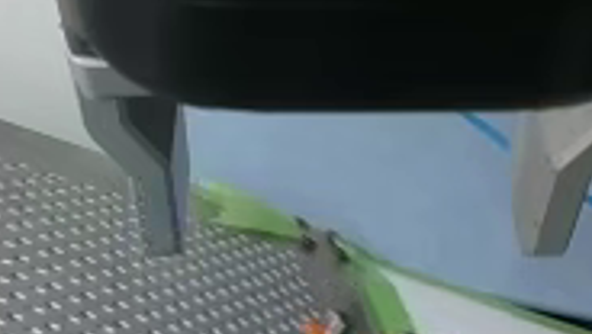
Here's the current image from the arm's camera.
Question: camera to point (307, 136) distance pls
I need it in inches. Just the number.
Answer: 37.7

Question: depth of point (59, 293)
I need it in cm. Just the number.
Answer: 54.5

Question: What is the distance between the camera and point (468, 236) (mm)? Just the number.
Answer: 926

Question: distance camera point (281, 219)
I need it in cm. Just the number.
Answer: 77.4

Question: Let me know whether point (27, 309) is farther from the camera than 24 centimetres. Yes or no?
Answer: yes

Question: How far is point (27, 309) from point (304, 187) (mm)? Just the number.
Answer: 400

